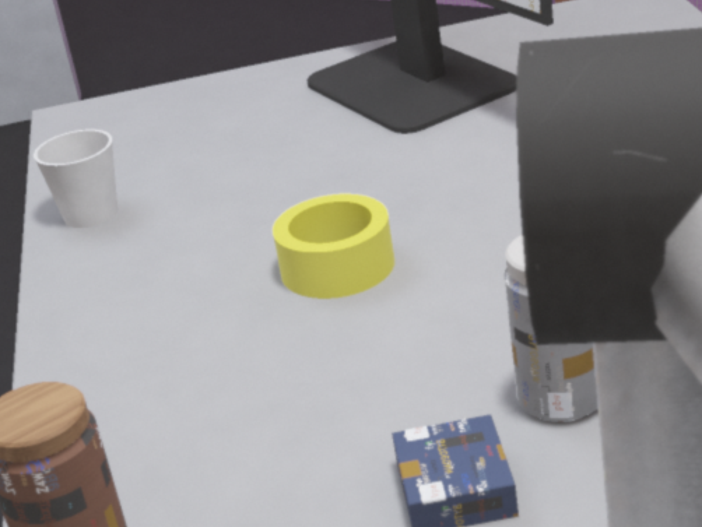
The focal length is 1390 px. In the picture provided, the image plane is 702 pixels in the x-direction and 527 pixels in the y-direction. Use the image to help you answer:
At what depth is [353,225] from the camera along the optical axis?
1280 millimetres

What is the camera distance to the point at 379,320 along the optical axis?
1.177 m

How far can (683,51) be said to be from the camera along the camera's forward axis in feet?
1.380

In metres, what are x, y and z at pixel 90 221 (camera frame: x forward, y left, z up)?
(1.401, 0.262, 0.042)

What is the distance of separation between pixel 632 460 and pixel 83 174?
37.53 inches

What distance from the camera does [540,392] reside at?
3.309 feet

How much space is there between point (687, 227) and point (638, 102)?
40 mm

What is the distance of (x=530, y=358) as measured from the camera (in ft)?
3.273

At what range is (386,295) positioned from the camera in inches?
47.65

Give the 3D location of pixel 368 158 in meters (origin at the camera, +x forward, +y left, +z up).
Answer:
(1.447, -0.018, 0.109)

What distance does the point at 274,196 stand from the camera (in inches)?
55.27

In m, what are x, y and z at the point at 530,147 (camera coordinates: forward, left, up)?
(0.413, -0.053, 0.034)

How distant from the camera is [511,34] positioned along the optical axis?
1683 millimetres

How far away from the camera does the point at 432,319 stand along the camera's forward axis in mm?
1167
